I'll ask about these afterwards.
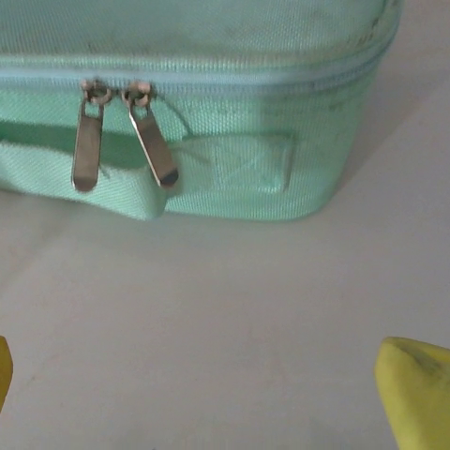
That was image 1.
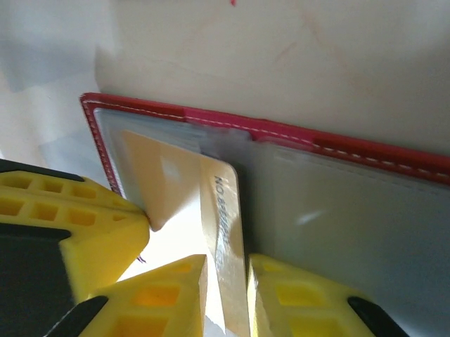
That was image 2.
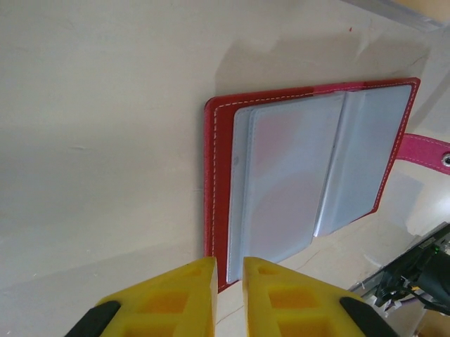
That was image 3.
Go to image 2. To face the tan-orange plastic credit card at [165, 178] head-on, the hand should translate 2.2 centimeters left and 2.6 centimeters up.
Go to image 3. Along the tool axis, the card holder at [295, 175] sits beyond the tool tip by 5.7 centimeters.
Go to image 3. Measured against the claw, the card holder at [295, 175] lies right.
